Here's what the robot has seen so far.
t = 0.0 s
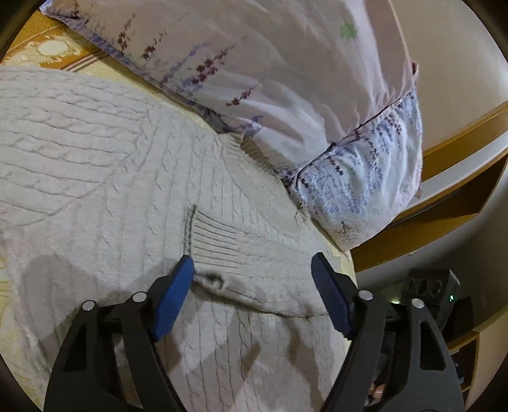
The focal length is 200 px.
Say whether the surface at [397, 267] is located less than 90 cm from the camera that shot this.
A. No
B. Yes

A. No

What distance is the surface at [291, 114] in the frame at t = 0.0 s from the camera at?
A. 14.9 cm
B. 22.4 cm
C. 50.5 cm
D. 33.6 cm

B. 22.4 cm

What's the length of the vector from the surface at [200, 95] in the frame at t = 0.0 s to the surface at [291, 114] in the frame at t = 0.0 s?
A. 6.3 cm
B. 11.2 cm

B. 11.2 cm

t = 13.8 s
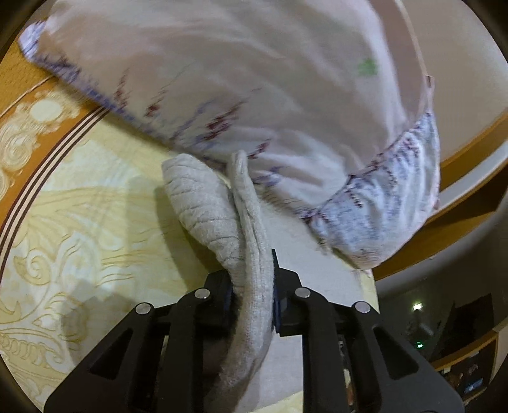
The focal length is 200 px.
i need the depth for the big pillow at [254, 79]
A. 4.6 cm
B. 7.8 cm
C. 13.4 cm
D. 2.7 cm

C. 13.4 cm

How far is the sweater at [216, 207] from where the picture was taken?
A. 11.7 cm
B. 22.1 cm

A. 11.7 cm

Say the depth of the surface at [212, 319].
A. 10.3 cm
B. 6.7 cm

B. 6.7 cm

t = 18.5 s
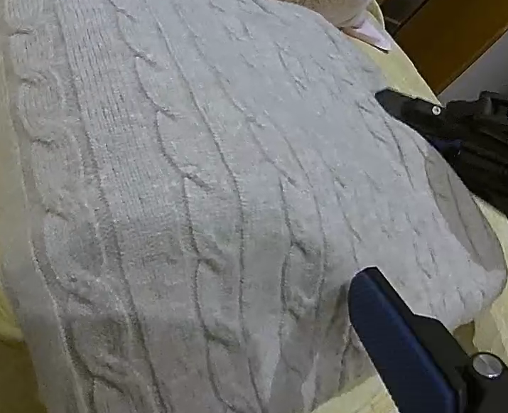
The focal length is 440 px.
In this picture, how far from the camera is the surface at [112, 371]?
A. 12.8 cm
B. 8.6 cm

B. 8.6 cm

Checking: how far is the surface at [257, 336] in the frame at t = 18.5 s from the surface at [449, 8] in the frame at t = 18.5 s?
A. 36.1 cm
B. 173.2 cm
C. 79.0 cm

B. 173.2 cm

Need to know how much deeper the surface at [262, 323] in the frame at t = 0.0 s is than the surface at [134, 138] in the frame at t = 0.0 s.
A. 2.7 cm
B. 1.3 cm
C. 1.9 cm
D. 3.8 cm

D. 3.8 cm

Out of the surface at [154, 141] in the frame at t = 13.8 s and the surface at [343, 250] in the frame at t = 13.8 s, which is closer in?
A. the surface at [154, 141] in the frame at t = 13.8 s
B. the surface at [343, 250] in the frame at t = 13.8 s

A. the surface at [154, 141] in the frame at t = 13.8 s

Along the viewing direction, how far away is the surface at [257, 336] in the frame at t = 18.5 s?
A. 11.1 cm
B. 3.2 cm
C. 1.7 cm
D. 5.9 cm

A. 11.1 cm

